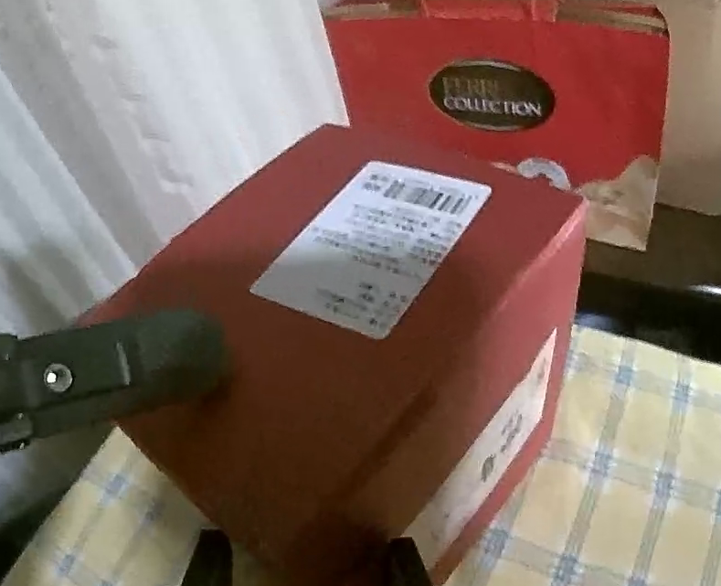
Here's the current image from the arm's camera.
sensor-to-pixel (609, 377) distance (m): 0.219
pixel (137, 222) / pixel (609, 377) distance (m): 0.304
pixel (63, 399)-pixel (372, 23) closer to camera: pixel (63, 399)
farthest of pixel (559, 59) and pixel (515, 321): pixel (559, 59)
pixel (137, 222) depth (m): 0.360
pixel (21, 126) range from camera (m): 0.290
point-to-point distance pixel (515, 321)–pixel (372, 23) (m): 0.420
